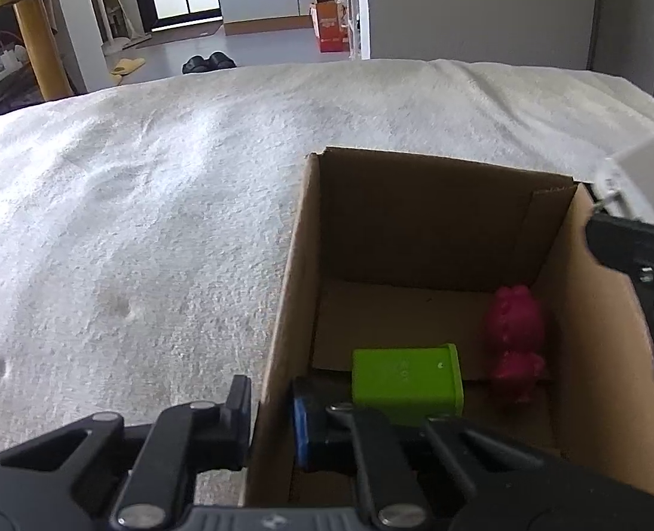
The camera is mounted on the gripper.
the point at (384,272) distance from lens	0.259 m.
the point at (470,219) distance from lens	0.229 m.
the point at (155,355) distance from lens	0.243 m.
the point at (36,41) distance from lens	0.739 m.
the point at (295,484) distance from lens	0.176 m.
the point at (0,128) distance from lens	0.587 m.
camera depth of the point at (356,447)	0.083 m.
